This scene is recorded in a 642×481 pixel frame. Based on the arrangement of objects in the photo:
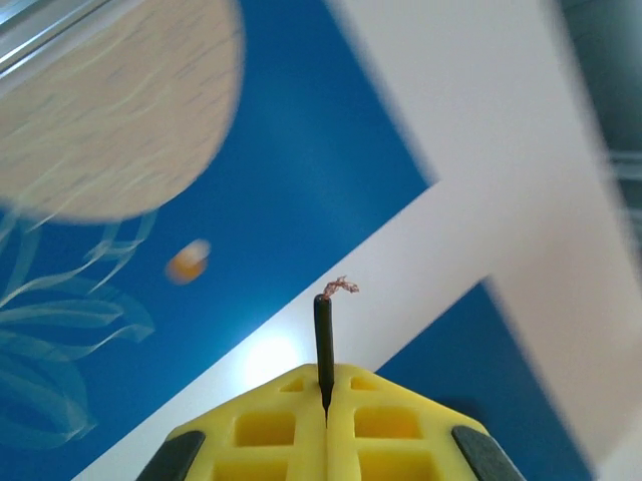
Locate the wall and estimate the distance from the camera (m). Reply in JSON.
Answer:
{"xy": [331, 170], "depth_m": 0.340}

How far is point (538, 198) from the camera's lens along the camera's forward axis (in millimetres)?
418

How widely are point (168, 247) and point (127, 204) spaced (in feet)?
0.143

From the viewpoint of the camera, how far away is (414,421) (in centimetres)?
6.9

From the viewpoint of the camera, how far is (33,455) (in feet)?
1.046

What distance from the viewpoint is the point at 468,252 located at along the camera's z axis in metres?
0.406

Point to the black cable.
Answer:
[322, 341]

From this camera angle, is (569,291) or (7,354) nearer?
(7,354)

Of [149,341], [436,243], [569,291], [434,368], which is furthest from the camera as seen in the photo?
[569,291]

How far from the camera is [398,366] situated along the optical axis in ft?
1.352

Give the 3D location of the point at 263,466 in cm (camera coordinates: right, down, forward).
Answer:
(-0.9, 3.5, 6.0)

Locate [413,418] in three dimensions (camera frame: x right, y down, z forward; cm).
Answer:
(1.6, 3.2, 6.9)

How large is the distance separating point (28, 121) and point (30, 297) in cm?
12.7

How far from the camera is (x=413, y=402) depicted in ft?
0.238

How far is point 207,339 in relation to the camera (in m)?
0.341

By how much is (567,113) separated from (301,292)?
32.8cm

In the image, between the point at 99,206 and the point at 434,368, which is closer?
the point at 99,206

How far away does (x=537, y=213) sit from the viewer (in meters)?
0.423

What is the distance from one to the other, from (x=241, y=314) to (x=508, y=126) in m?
0.311
